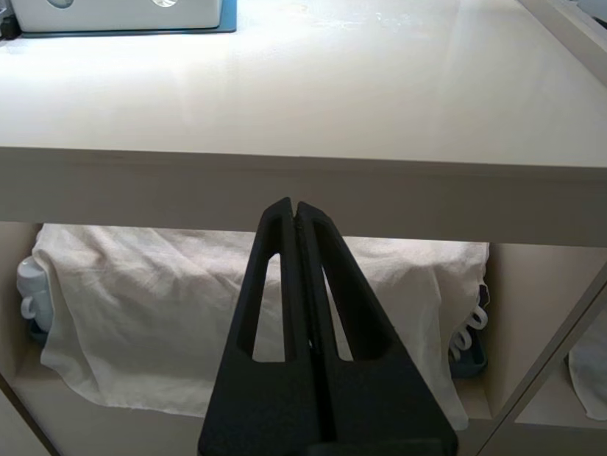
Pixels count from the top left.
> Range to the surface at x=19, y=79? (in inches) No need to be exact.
Approximately 21in.
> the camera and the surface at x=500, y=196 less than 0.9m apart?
Yes
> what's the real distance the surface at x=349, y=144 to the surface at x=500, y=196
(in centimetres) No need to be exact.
They're about 15cm apart.
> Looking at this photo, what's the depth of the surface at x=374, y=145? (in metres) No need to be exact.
0.46m from the camera.
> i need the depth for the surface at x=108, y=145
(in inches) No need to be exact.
About 17in from the camera.
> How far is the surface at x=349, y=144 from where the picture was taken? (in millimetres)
Depth: 456mm.
